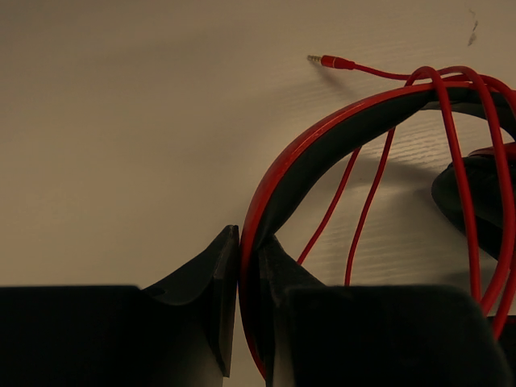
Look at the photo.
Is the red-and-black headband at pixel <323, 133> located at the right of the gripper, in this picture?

Yes

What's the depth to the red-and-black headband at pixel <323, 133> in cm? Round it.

The red-and-black headband at pixel <323, 133> has a depth from the camera of 11 cm.

